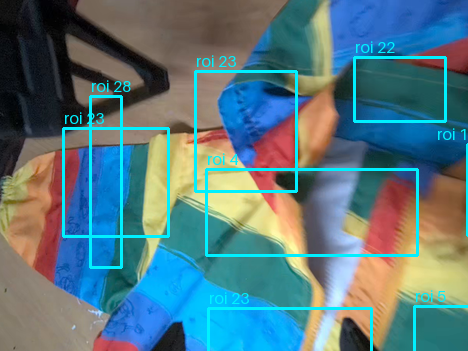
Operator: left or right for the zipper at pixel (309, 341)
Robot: I'd say right.
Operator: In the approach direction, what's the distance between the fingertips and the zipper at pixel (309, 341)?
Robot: 7.1 centimetres more.
